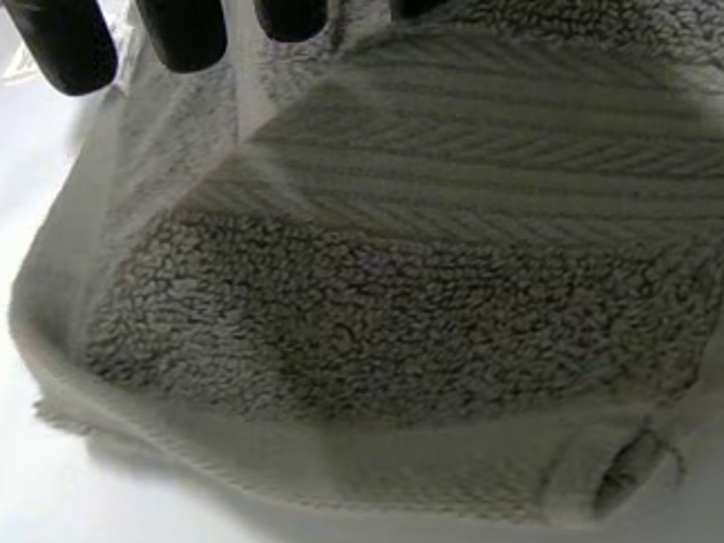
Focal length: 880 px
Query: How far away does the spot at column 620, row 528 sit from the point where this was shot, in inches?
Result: 5.3 in
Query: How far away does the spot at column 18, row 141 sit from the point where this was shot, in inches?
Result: 16.2 in
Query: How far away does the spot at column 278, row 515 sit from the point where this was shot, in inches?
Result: 6.7 in
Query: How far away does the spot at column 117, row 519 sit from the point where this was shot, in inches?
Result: 7.7 in
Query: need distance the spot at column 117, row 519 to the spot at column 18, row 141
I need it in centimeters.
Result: 26.3 cm
